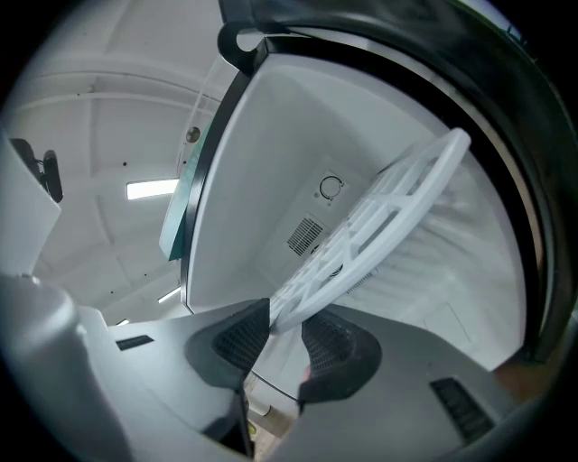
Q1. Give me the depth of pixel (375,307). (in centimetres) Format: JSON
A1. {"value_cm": 27.3}

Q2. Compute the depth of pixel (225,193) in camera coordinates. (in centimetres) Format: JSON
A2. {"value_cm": 12.5}

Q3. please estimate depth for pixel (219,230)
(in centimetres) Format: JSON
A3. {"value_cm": 15.7}

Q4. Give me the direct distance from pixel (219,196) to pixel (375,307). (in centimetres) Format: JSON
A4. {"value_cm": 38.8}

